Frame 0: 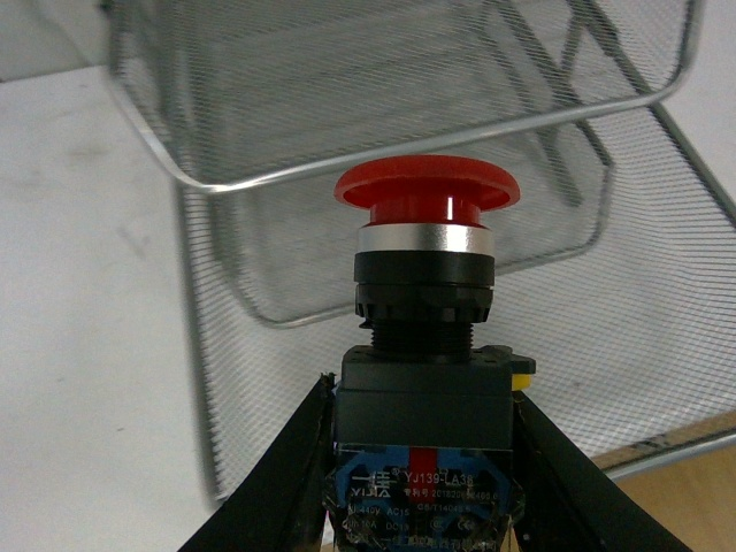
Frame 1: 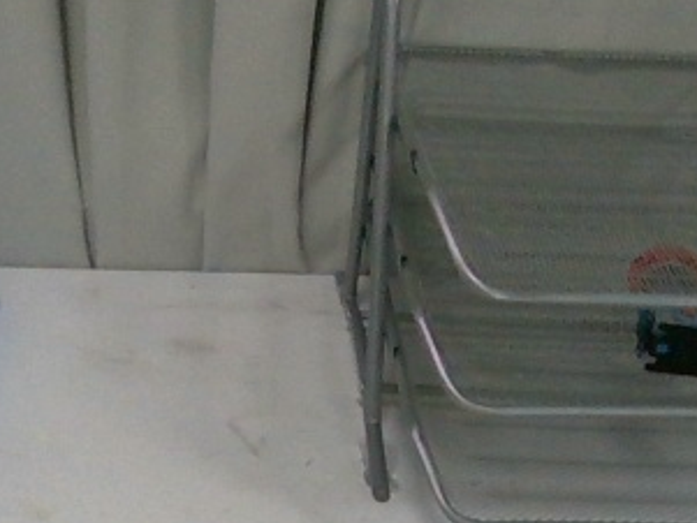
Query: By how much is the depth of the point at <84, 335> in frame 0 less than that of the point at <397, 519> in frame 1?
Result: 16.2 centimeters.
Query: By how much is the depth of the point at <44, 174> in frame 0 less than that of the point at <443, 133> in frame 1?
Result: 29.9 centimeters.
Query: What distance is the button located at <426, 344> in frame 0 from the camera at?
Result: Roughly 8.3 centimeters.
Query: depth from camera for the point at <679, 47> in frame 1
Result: Roughly 69.7 centimeters.
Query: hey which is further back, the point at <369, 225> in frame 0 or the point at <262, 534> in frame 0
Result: The point at <369, 225> in frame 0.
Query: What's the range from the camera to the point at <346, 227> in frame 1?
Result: Roughly 74.4 centimeters.
